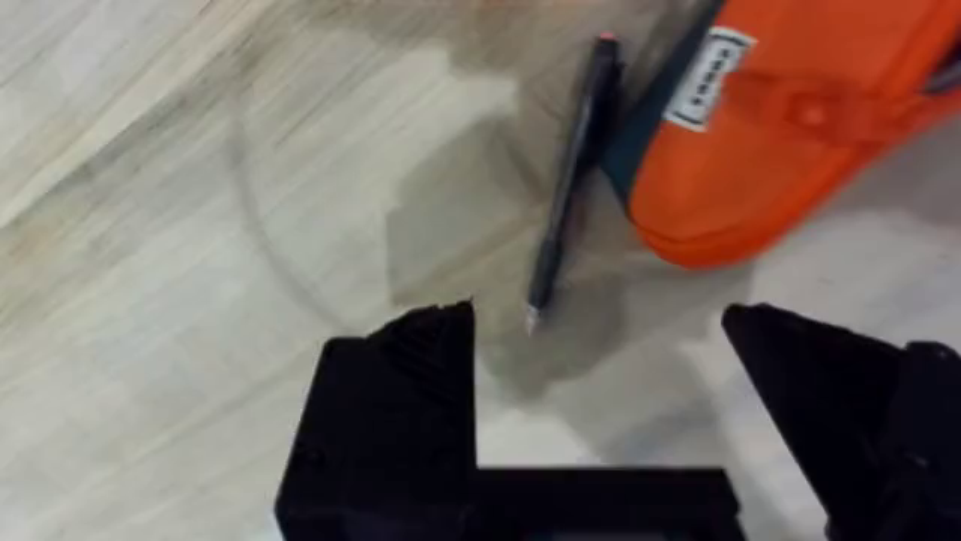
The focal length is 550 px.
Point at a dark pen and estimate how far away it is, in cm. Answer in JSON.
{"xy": [602, 81], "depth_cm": 24.1}
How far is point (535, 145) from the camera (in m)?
0.26
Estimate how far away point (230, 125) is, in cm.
25.8
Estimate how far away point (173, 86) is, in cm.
25.3
